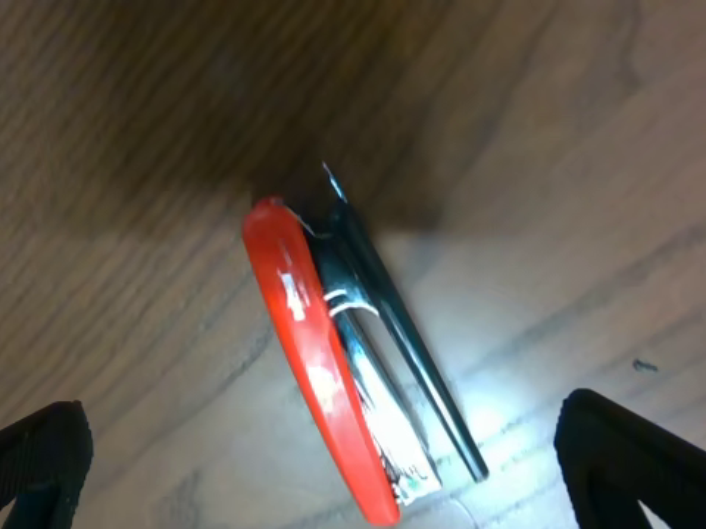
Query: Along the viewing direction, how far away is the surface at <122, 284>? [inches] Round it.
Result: ~6 in
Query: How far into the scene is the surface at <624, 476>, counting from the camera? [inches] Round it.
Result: ~3 in
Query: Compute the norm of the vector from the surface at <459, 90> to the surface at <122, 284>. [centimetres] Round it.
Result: ~11 cm
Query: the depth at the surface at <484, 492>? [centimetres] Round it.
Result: ~16 cm
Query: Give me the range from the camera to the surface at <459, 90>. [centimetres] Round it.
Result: ~13 cm
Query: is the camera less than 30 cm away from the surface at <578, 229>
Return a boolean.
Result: true
